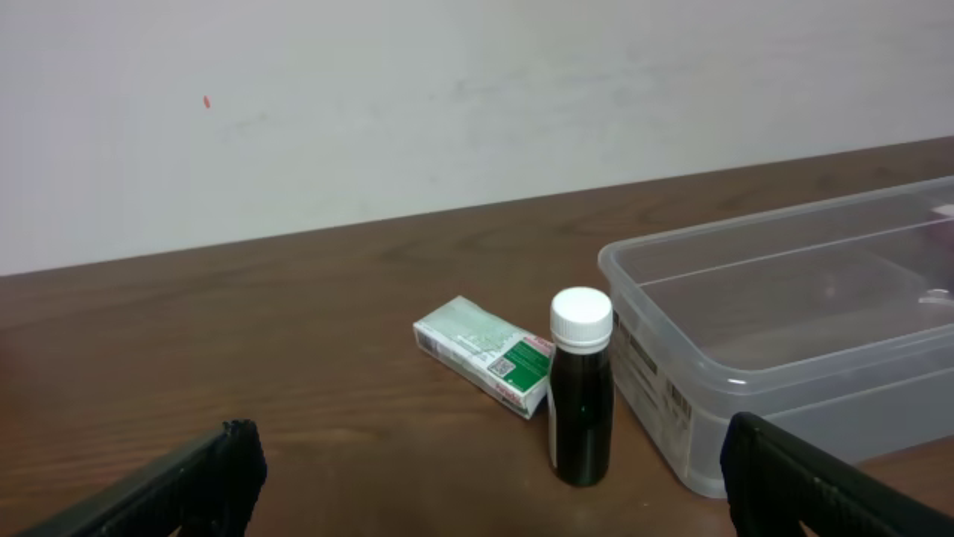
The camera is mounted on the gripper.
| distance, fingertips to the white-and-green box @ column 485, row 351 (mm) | 241 |
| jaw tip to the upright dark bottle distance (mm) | 156 |
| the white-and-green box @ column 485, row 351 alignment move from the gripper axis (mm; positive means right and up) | [3, -126] |
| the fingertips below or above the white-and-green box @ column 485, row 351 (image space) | below |
